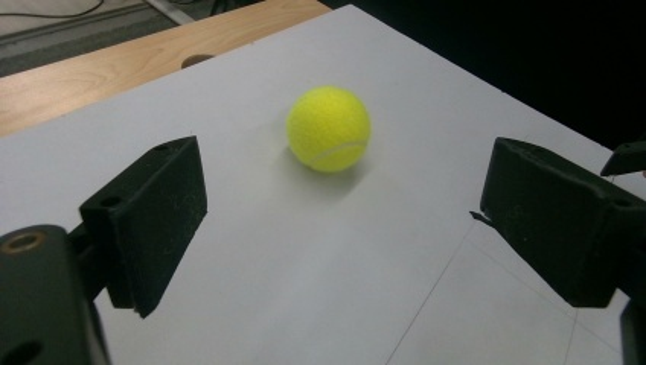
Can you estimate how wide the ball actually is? Somewhere near 0.063m.
